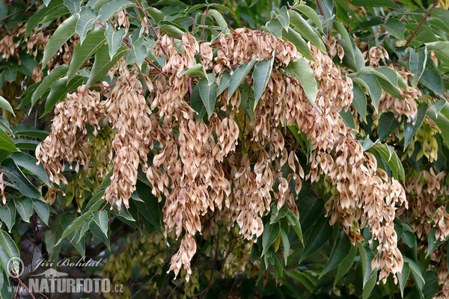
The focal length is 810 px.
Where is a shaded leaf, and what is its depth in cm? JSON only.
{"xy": [261, 77], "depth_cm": 119.6}
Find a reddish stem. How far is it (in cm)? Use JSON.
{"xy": [148, 61], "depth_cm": 129.1}
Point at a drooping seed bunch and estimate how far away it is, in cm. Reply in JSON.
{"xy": [217, 139], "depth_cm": 130.8}
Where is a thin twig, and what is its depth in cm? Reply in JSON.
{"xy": [204, 22], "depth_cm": 141.9}
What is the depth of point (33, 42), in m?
1.723
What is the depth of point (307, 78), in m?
1.210
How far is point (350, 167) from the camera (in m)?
1.316
